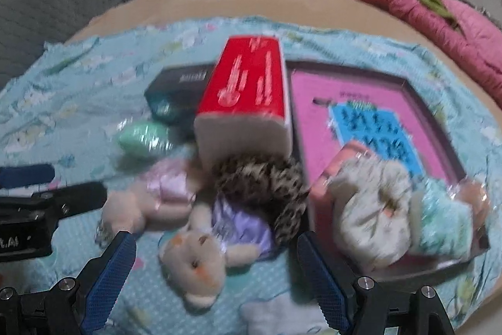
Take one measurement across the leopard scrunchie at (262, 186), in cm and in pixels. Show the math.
True span ≈ 7.4 cm
Opposite edges: (234, 155), (301, 216)
Span in the image = √((301 - 234)² + (216 - 155)²) = 91 px
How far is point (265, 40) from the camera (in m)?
0.263
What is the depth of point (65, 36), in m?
0.699
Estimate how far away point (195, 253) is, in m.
0.159
